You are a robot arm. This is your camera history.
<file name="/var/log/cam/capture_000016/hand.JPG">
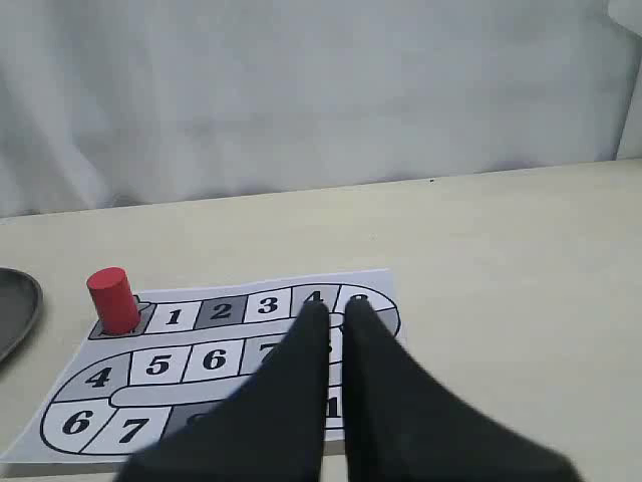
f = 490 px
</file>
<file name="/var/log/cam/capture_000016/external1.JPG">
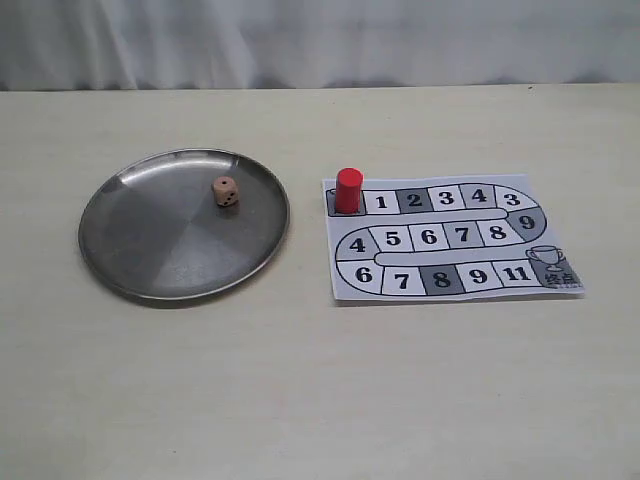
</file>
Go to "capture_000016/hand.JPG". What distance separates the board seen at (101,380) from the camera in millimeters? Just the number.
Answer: 421
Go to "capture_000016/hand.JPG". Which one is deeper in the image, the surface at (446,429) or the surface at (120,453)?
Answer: surface at (120,453)
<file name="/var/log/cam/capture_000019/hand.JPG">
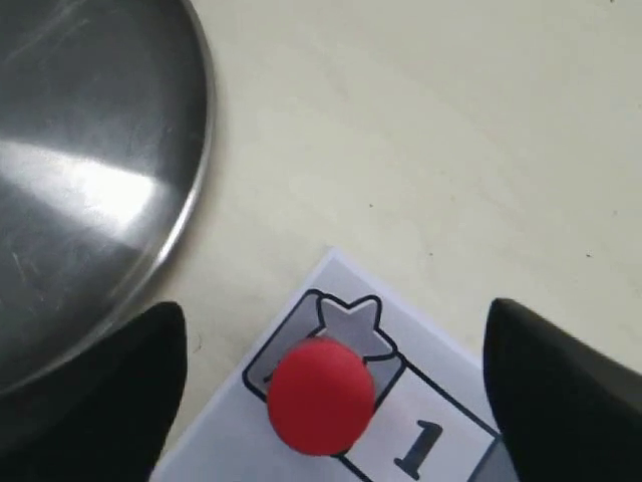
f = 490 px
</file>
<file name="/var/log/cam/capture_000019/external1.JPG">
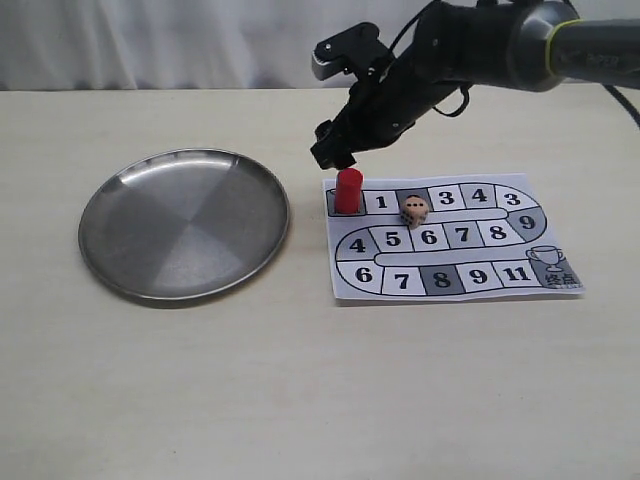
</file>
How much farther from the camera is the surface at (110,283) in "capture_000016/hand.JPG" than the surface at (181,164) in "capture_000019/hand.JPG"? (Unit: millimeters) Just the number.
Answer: 227
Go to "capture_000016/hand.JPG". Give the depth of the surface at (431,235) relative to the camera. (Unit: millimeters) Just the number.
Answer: 579
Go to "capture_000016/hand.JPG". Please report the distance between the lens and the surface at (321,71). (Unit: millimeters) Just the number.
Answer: 644
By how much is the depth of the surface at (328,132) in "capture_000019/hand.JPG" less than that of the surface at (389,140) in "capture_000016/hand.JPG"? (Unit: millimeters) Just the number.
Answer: 456
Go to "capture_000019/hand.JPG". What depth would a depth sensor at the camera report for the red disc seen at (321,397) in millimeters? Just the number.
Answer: 153
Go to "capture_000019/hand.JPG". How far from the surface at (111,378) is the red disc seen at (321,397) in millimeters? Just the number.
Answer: 86
